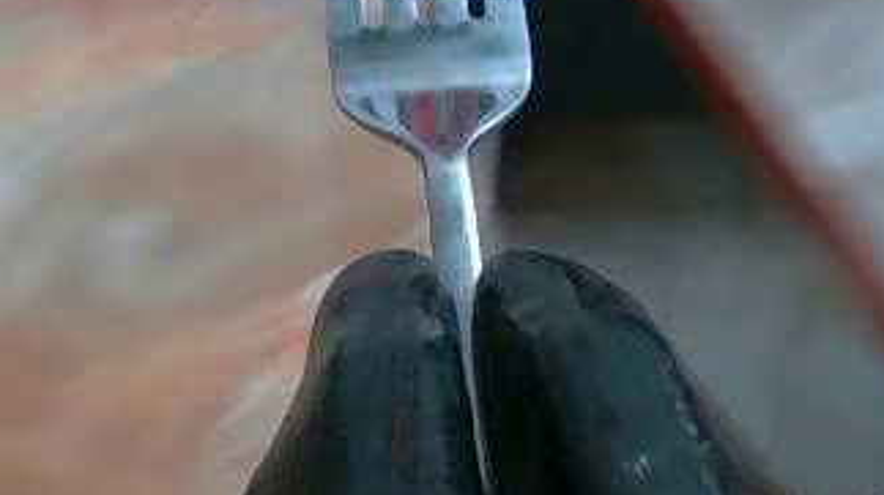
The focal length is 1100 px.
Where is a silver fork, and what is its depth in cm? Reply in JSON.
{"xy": [431, 77], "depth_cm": 12.6}
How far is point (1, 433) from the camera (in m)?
0.246
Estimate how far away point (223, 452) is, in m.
0.241
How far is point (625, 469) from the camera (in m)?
0.064
